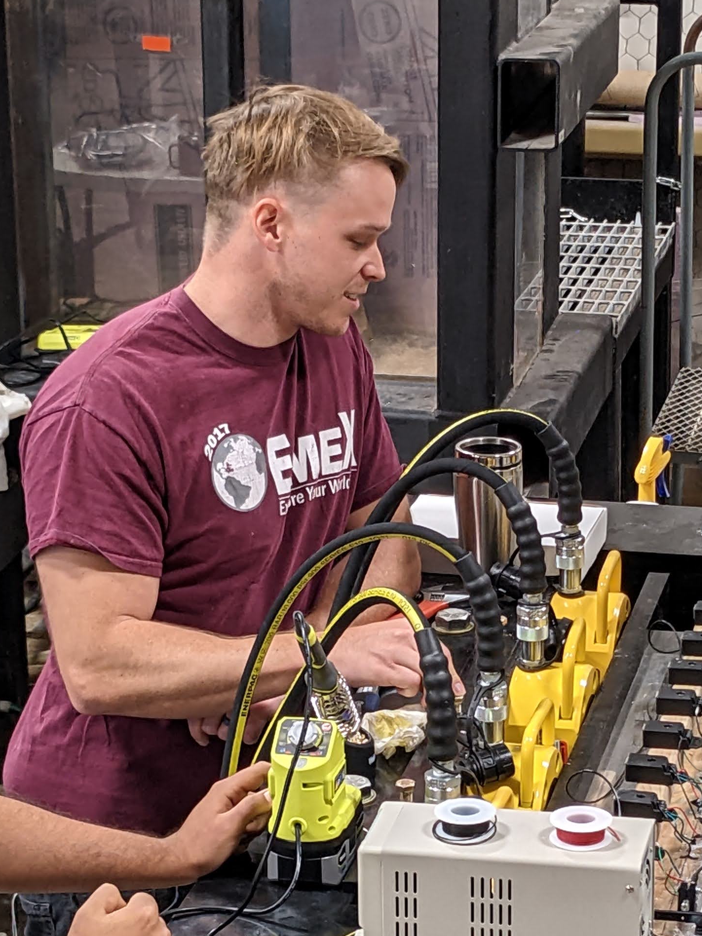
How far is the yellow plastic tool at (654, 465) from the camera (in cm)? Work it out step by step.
Opposite edges: (662, 436), (640, 503)
Real size parallel to the image plane ≈ 11.4 cm
Size in the image = √((662 − 640)² + (503 − 436)²) = 71 px
Focal length ≈ 2120 px
Depth = focal length × real size ÷ size in the image = 2120 × 11.4 ÷ 71 = 340.4 cm
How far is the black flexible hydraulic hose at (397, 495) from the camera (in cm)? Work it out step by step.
Opposite edges: (343, 573), (545, 574)
Real size parallel to the image plane ≈ 19.8 cm
Size in the image = √((545 − 343)² + (574 − 573)²) = 202 px
Depth = focal length × real size ÷ size in the image = 2120 × 19.8 ÷ 202 = 207.8 cm
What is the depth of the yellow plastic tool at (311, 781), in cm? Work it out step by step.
Opposite edges: (313, 718), (313, 844)
Real size parallel to the image plane ≈ 12.3 cm
Size in the image = 844 − 718 = 126 px
Depth = focal length × real size ÷ size in the image = 2120 × 12.3 ÷ 126 = 207.0 cm
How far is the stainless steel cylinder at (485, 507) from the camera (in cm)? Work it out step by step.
Opposite edges: (489, 435), (489, 571)
Real size parallel to the image plane ≈ 17.1 cm
Size in the image = 571 − 435 = 136 px
Depth = focal length × real size ÷ size in the image = 2120 × 17.1 ÷ 136 = 266.6 cm
